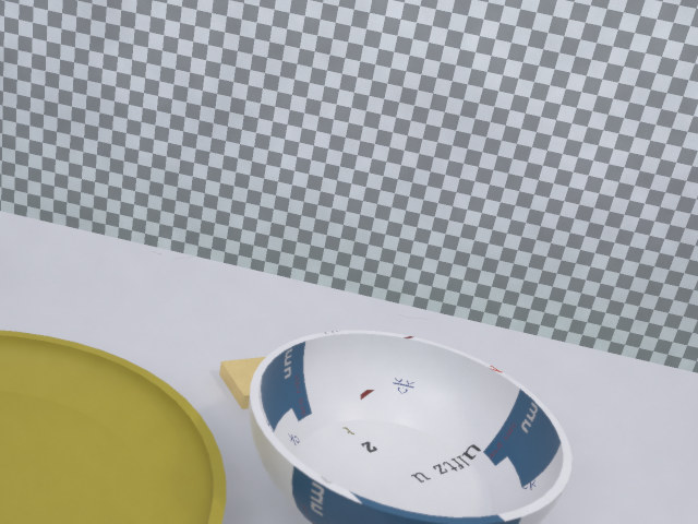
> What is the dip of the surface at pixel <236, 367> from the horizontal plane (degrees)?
0
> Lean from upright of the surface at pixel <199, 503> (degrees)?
51
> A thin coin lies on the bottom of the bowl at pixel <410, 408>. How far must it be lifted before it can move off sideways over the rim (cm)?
2.6
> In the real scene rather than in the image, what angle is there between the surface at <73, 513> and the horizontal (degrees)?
0
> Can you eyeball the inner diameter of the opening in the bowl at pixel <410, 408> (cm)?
9.2
